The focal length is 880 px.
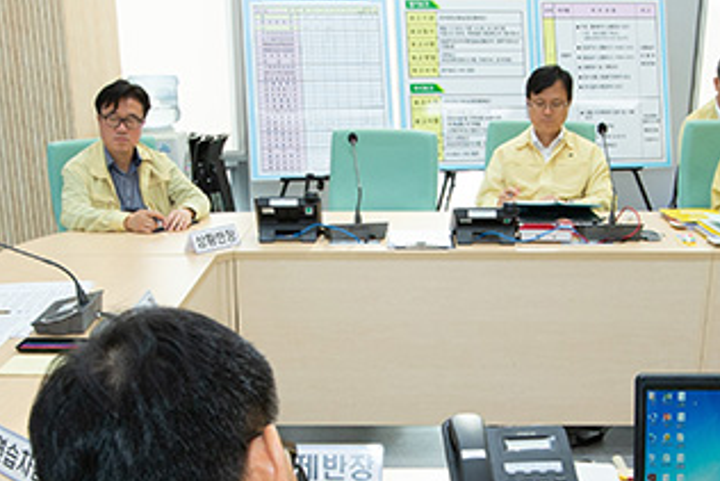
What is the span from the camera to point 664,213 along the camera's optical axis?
3.46m

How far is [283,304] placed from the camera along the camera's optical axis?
2954mm

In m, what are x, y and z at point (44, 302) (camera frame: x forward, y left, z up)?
(2.43, 0.85, -0.17)

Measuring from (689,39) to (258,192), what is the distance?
285 cm

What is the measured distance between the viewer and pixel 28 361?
198 centimetres

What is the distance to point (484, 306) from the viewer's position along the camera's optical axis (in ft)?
9.48

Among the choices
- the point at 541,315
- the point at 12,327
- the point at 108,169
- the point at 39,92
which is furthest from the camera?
the point at 39,92

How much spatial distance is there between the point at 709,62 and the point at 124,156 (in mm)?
3805

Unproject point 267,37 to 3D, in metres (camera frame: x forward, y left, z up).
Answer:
(5.11, 0.50, 1.11)

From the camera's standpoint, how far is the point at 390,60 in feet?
17.1

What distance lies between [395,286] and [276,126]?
243 cm

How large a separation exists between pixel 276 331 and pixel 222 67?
10.3ft

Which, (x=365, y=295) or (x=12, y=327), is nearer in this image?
(x=12, y=327)

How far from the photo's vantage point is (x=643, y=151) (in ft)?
17.2

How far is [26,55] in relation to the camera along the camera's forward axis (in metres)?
4.48

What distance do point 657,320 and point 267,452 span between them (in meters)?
2.37

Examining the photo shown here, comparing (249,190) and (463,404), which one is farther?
(249,190)

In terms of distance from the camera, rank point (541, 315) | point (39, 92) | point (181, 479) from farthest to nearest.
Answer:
point (39, 92), point (541, 315), point (181, 479)

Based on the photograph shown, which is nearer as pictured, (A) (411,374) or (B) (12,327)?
(B) (12,327)

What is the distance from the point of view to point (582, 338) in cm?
289

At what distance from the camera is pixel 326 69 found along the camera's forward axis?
202 inches

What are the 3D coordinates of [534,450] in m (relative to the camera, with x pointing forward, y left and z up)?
(1.35, -0.28, -0.33)

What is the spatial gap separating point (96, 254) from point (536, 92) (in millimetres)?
1803
